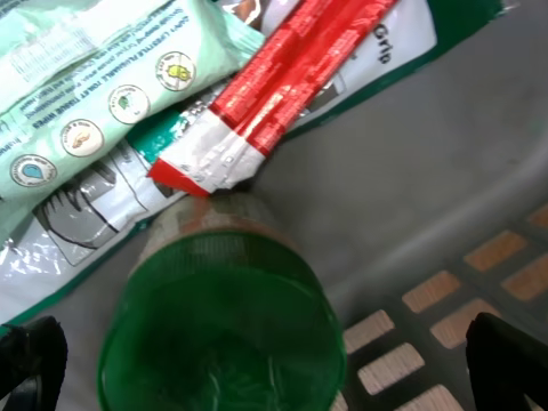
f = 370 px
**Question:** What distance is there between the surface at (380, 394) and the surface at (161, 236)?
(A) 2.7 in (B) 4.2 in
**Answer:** (B)

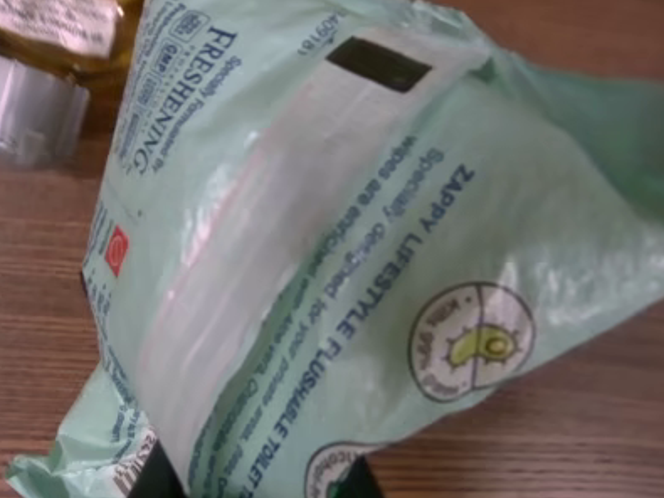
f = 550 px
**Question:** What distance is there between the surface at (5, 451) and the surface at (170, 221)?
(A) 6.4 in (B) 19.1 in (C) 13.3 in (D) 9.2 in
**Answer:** (A)

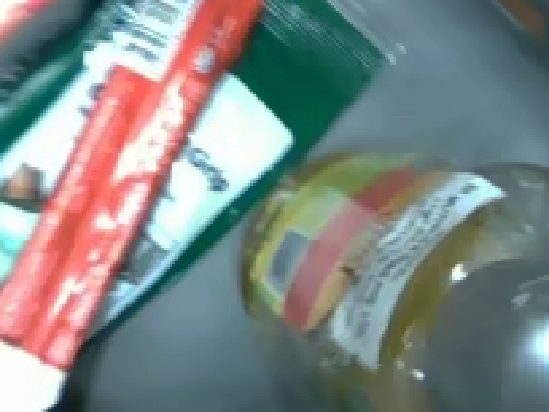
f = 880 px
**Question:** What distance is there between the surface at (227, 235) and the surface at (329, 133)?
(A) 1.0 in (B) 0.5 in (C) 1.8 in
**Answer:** (C)

